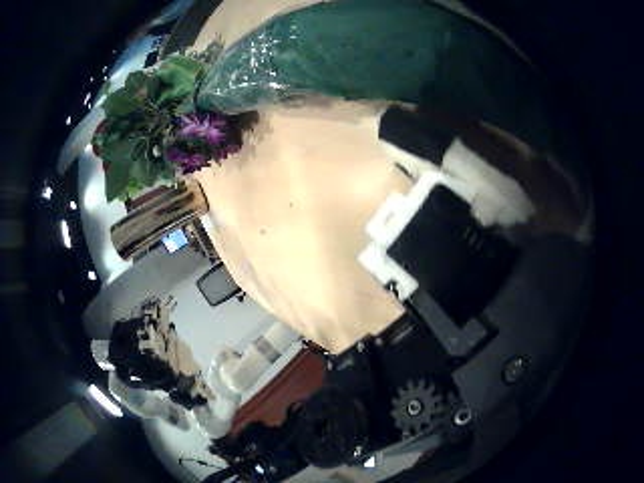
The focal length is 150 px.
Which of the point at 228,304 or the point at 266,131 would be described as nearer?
the point at 266,131

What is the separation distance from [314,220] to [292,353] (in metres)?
1.852

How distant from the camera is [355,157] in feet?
0.263

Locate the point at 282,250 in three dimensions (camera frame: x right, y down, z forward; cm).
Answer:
(-4.2, 1.6, 18.9)

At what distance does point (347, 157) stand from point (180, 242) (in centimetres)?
229.6

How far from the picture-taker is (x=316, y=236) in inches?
5.31

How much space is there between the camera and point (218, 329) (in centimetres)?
159.2

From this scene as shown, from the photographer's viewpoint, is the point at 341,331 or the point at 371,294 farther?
the point at 341,331

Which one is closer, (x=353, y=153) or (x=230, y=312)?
(x=353, y=153)

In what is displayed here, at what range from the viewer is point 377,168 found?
0.075 meters

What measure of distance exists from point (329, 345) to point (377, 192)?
31.2 cm

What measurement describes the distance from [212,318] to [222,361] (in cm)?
187.0

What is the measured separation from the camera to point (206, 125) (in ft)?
0.249

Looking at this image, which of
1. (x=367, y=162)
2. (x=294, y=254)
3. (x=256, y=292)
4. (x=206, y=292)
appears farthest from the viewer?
(x=206, y=292)

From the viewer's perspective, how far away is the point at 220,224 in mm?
350

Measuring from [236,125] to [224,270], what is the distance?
1936 mm

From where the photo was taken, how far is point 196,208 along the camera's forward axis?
12.80 inches

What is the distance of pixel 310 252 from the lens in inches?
5.97

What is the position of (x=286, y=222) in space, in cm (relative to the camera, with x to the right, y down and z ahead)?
(-3.0, -1.6, 15.4)

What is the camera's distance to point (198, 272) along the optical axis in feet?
6.298

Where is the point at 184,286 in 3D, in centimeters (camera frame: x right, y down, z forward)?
(-201.3, 74.7, 178.5)

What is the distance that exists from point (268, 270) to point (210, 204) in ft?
0.820

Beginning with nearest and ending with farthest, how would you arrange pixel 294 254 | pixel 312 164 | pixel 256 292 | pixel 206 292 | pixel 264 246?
pixel 312 164
pixel 294 254
pixel 264 246
pixel 256 292
pixel 206 292
